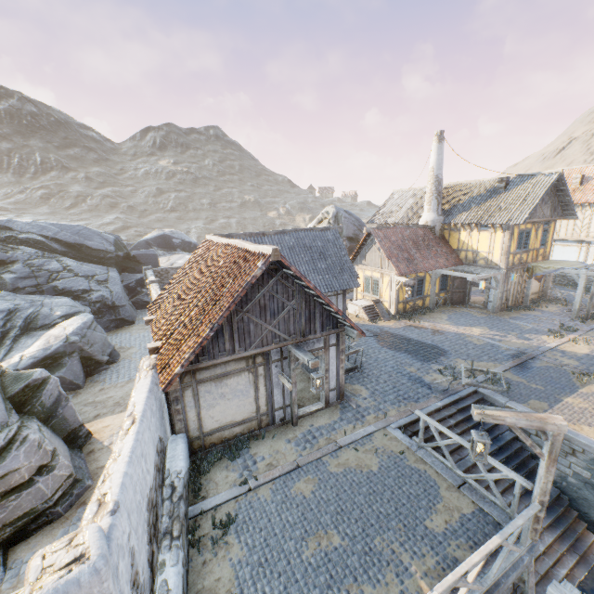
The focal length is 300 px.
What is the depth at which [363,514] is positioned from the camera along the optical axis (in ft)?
22.9

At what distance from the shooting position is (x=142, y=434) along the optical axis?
583cm

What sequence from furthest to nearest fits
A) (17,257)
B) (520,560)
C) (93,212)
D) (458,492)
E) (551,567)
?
(93,212)
(17,257)
(551,567)
(458,492)
(520,560)

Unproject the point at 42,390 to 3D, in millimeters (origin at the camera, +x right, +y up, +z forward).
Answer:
(-7439, -2724, 8672)

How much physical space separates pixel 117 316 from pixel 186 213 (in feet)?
179

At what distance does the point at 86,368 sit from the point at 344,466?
40.1 ft

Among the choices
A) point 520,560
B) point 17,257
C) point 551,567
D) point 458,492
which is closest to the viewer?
point 520,560

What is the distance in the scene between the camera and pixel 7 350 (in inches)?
482

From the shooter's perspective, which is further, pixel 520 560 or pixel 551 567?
pixel 551 567

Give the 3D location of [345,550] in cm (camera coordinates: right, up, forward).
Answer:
(103, -535, 626)

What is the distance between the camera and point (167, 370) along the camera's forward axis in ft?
24.7

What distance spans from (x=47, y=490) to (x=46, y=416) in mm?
2481

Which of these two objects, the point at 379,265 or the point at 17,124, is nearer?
the point at 379,265

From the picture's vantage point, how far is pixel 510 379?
12336mm

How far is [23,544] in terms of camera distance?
6613 millimetres

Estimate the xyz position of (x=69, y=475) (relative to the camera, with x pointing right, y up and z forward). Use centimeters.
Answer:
(-576, -451, 750)

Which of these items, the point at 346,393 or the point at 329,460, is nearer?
the point at 329,460

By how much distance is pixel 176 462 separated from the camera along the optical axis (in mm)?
7469

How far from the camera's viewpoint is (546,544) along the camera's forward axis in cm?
857

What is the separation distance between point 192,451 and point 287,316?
4.82 metres

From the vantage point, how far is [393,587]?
5.61 m

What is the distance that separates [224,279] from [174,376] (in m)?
3.05

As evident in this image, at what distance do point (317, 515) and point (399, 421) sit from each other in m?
4.31
